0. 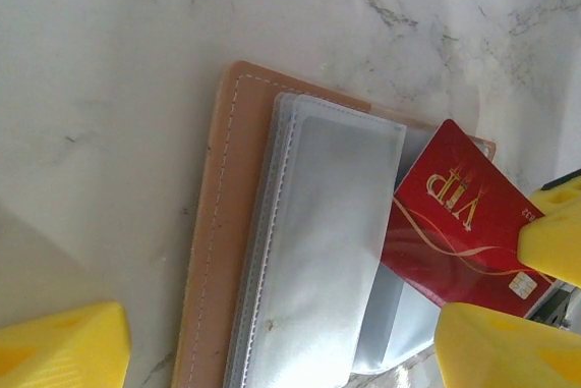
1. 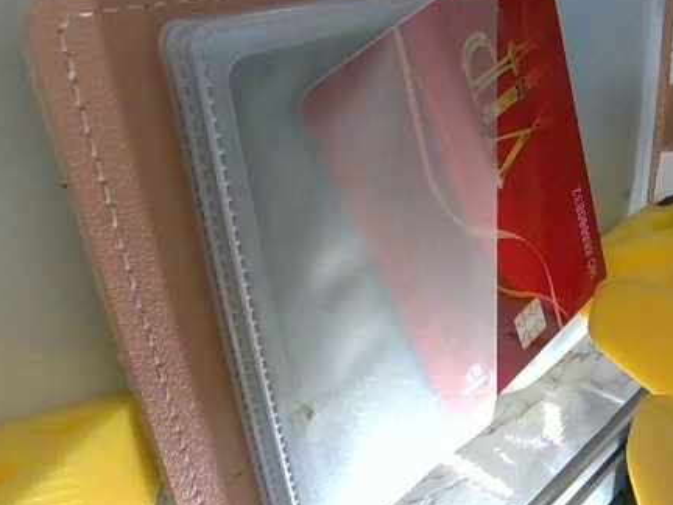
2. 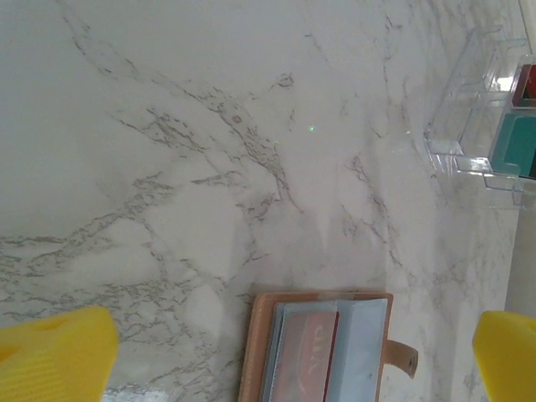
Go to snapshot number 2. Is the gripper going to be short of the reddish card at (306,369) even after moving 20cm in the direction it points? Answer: No.
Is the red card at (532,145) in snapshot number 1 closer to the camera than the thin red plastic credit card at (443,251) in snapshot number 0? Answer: Yes.
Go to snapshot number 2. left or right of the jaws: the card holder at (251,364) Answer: Left.
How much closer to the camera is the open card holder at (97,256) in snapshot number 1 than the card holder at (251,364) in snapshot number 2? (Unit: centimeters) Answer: 11.8cm.
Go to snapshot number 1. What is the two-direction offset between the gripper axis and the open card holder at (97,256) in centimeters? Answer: 3.5cm to the left, then 3.5cm up.
